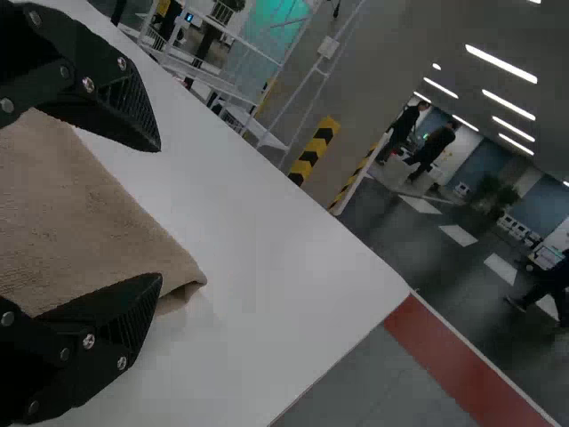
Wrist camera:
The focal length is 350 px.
Question: Give me the depth of pixel (367, 255).
(a) 0.16 metres
(b) 0.53 metres
(c) 0.29 metres
(d) 0.96 metres
Answer: (b) 0.53 metres

Question: Estimate how far from the lens pixel (161, 211) is.
(a) 0.11 metres
(b) 0.34 metres
(c) 0.20 metres
(d) 0.07 metres
Answer: (b) 0.34 metres

Question: What's the depth to pixel (225, 283)?
(a) 0.30 metres
(b) 0.20 metres
Answer: (a) 0.30 metres

Question: Camera distance of pixel (518, 335)?
(a) 1.67 metres
(b) 5.19 metres
(c) 3.56 metres
(d) 2.44 metres
Answer: (c) 3.56 metres

